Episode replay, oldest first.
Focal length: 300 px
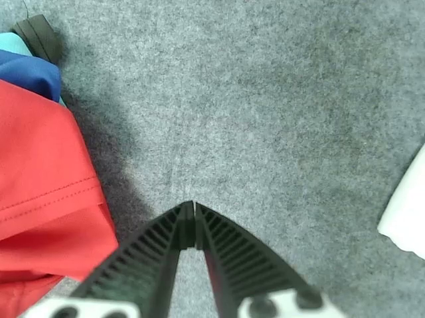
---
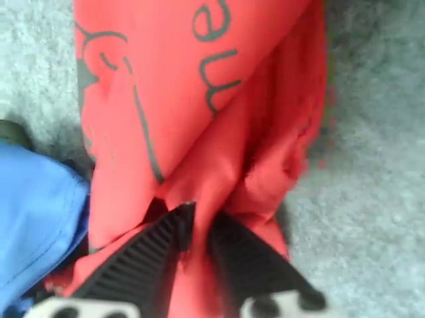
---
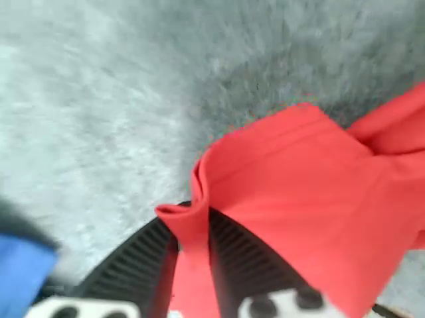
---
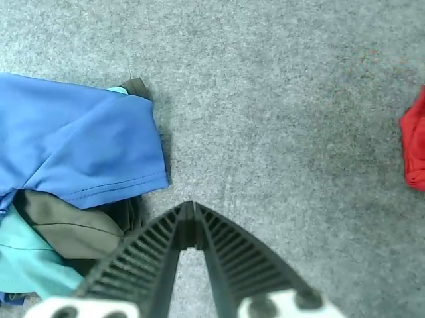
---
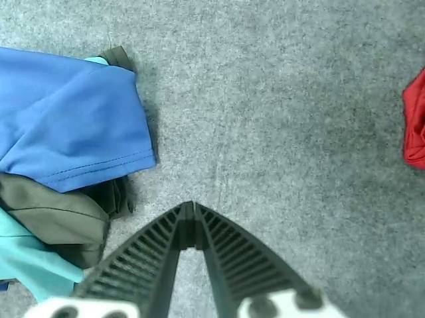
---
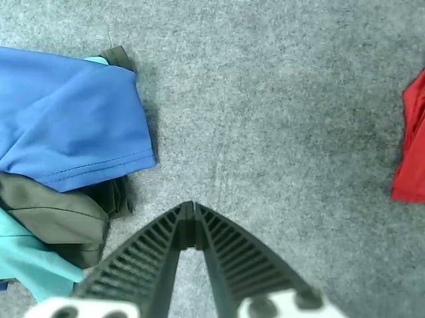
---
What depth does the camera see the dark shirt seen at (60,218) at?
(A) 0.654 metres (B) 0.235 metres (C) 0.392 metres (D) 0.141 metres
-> (B) 0.235 metres
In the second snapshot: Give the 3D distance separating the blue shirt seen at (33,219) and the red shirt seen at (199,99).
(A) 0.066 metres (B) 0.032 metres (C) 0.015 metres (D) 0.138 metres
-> (D) 0.138 metres
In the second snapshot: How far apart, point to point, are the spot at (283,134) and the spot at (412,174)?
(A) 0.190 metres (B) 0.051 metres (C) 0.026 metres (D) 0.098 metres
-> (B) 0.051 metres
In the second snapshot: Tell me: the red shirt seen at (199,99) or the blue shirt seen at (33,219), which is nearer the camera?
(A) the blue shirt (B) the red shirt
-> (B) the red shirt
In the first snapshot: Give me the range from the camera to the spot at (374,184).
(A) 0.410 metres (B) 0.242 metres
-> (B) 0.242 metres
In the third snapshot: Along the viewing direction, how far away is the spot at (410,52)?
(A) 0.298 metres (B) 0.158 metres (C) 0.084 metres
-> (B) 0.158 metres
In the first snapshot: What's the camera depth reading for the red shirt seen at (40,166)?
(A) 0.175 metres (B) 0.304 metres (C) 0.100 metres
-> (A) 0.175 metres
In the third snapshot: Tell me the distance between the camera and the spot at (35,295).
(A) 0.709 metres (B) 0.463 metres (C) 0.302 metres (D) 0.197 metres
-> (D) 0.197 metres
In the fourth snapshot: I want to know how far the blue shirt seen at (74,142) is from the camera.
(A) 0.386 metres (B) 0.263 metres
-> (B) 0.263 metres
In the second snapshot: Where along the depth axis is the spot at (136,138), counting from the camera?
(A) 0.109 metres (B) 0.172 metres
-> (A) 0.109 metres
